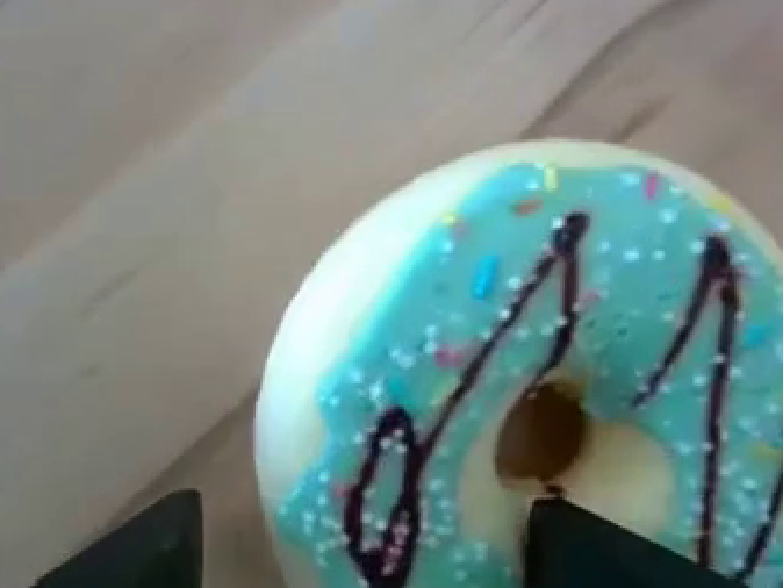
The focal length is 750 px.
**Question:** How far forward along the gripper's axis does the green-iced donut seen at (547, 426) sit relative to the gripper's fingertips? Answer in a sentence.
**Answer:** The gripper's remaining advance to be level with the green-iced donut seen at (547, 426) is 0.4 inches.

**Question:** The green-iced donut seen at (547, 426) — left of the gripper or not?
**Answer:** nope

